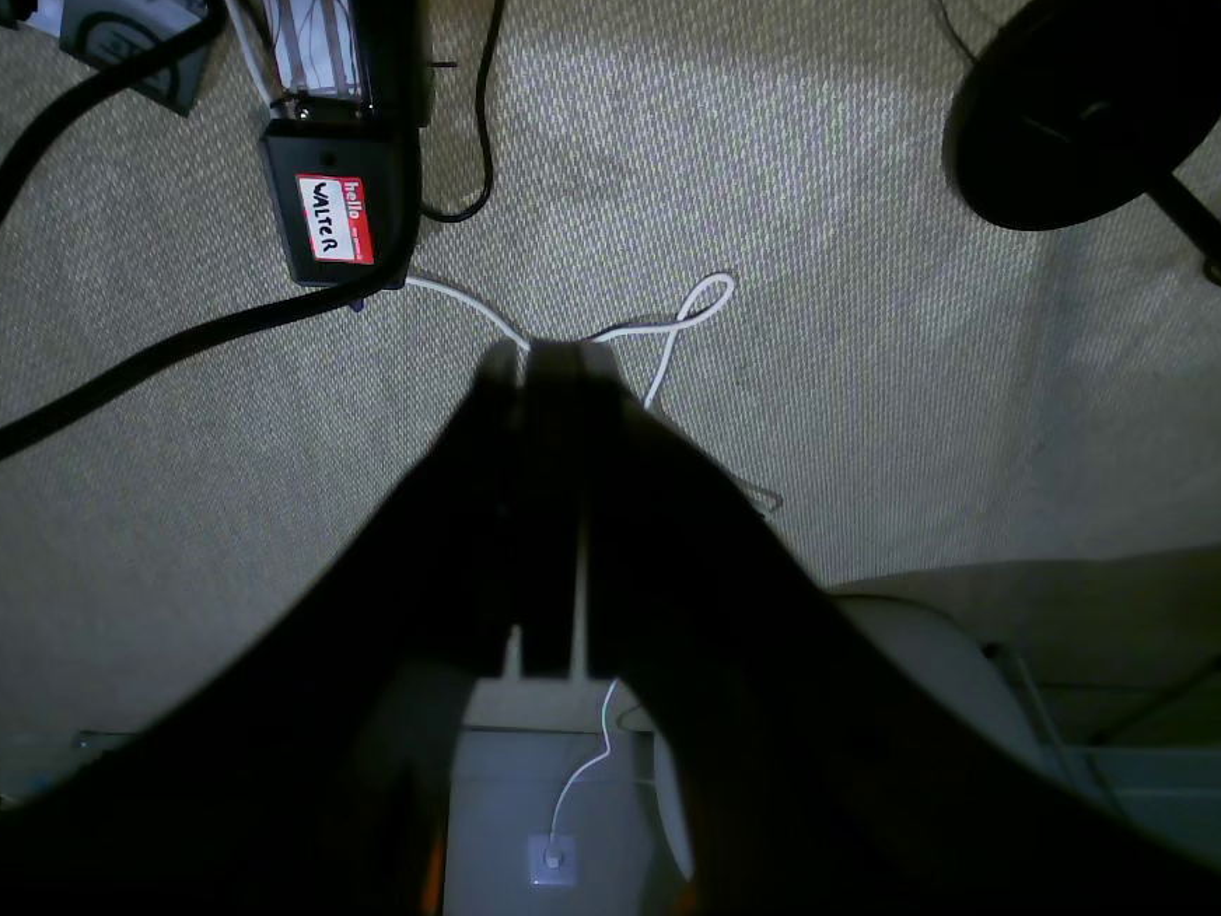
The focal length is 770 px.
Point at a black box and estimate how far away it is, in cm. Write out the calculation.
Pixel: (331, 217)
Edges: (330, 124), (338, 282)
Apparent size = sqrt((338 - 330)^2 + (282 - 124)^2) = 158 px
Actual size ≈ 13.5 cm
Depth = focal length * actual size / apparent size = 770 * 13.5 / 158 = 65.8 cm
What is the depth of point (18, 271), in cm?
79.4
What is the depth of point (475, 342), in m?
0.882
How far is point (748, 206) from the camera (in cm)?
76.1
